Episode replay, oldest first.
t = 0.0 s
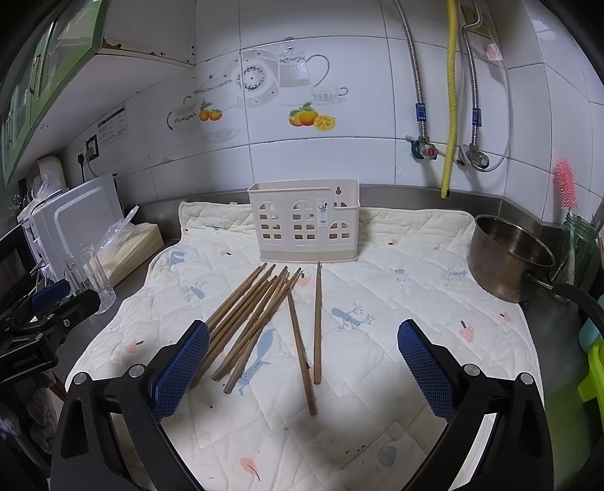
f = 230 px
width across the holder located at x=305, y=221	185 millimeters
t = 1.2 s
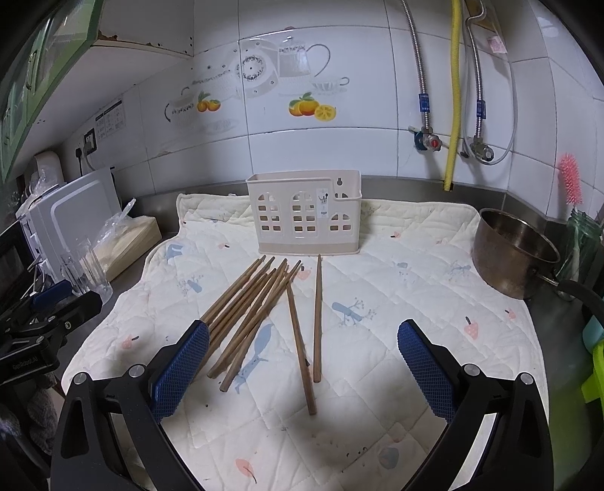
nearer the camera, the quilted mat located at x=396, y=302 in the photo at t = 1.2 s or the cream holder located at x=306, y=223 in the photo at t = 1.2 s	the quilted mat
